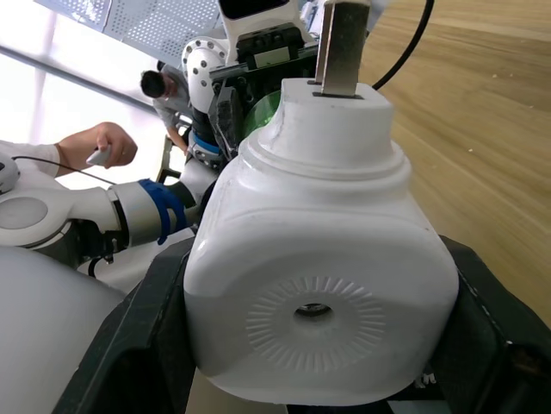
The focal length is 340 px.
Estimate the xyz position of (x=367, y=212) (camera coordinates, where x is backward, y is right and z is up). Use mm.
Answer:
(-63, 17, -1)

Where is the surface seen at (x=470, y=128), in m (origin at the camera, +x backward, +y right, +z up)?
(-0.378, 0.223, 0.092)

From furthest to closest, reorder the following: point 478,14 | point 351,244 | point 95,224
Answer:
point 478,14 > point 95,224 > point 351,244

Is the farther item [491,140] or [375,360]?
[491,140]

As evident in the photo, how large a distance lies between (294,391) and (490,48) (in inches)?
17.91

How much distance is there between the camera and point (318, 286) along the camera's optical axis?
6.7 centimetres

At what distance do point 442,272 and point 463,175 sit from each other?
0.361 m

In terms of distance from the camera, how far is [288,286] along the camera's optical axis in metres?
0.067

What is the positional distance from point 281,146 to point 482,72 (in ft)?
1.393

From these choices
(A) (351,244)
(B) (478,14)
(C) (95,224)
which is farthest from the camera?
(B) (478,14)

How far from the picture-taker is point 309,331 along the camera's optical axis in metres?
0.075

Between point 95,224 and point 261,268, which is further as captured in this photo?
point 95,224

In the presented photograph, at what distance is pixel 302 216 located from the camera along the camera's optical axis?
0.200 ft

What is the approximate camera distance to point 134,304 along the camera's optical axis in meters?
0.066

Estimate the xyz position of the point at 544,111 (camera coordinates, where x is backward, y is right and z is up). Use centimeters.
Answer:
(-30.8, 25.2, 9.1)

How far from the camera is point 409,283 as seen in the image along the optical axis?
0.214 ft

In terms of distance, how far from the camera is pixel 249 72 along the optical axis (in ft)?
0.617

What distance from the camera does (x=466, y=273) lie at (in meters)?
0.071

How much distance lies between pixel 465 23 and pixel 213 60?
0.354 m

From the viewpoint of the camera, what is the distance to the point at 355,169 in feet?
0.210

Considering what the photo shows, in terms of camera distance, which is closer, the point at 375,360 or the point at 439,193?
the point at 375,360
